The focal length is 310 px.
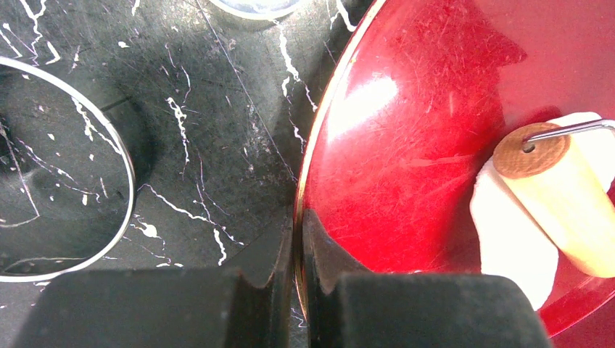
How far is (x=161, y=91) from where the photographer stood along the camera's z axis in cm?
12.0

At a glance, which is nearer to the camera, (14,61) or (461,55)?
(14,61)

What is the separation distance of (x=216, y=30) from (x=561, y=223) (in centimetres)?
17.6

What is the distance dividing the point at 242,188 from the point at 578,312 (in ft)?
0.80

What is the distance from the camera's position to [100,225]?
0.13 meters

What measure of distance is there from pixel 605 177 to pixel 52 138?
0.25 m

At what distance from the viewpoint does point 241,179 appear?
0.459 feet

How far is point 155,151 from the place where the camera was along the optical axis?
5.02 inches

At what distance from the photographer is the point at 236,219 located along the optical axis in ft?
0.48

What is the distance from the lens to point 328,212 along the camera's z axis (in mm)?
151

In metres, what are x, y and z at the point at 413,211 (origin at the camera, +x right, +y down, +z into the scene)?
(0.058, 0.018, 0.163)

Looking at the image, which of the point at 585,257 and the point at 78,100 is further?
the point at 585,257

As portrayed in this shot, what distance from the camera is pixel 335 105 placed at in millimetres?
133

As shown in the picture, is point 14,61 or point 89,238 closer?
point 14,61

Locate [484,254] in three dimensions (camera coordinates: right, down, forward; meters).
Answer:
(0.096, 0.041, 0.163)

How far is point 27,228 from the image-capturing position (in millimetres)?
128

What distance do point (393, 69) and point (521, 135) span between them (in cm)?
7.4

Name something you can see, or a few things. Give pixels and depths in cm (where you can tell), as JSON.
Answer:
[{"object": "metal ring", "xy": [129, 174]}, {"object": "red plate", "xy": [406, 145], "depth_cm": 14.8}]
